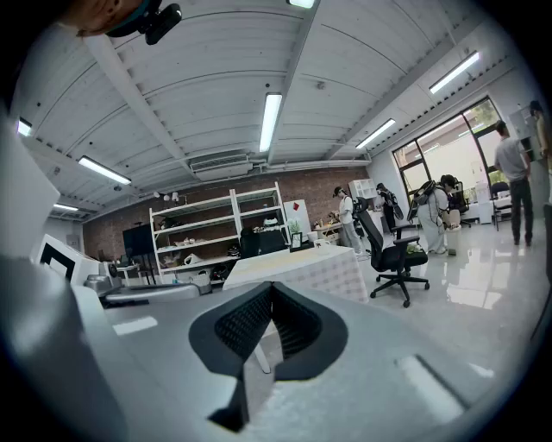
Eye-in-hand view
I want the one farther from the camera, the table at x=297, y=268 or the point at x=206, y=281.

The point at x=206, y=281

I want the one farther from the camera, the point at x=304, y=218 or the point at x=271, y=180.

The point at x=271, y=180

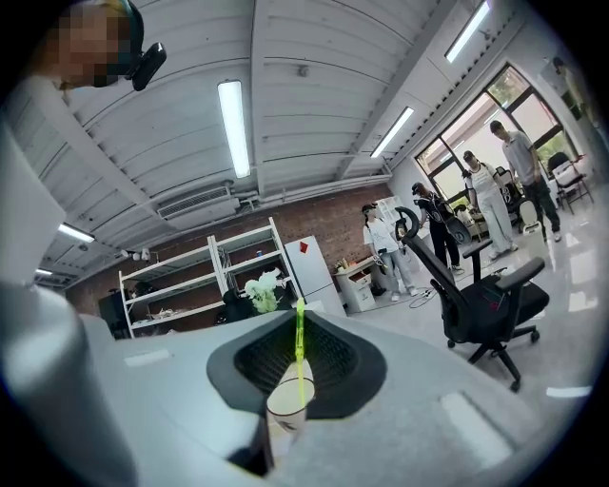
I want the one farther from the camera, the point at x=282, y=224 or the point at x=350, y=271.

The point at x=282, y=224

